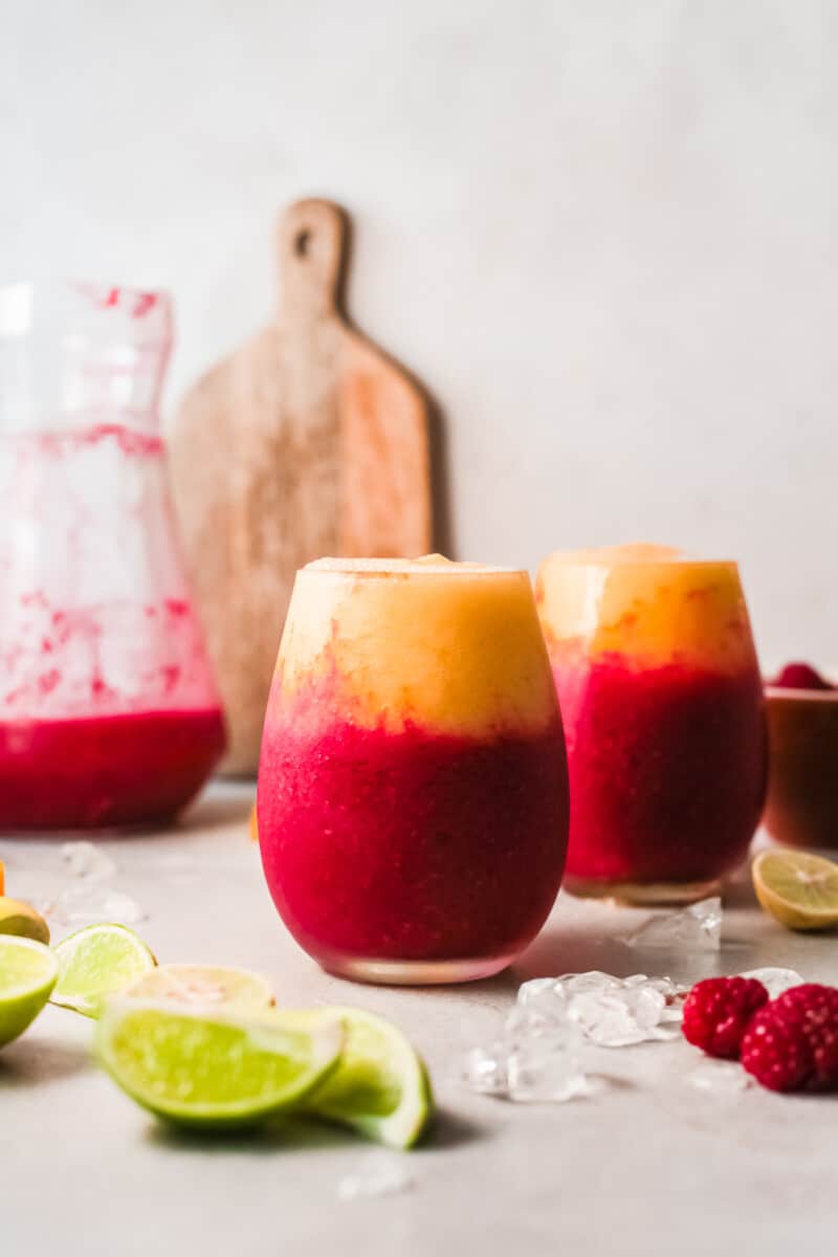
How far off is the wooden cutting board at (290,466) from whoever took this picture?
The estimated depth of the wooden cutting board at (290,466) from the camera is 103.5 cm.
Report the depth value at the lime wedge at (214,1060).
The lime wedge at (214,1060) lies at roughly 52.9 cm from the camera.
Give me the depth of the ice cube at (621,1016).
The distance from the camera to the ice cube at (621,1016) comes out to 60.1 cm.
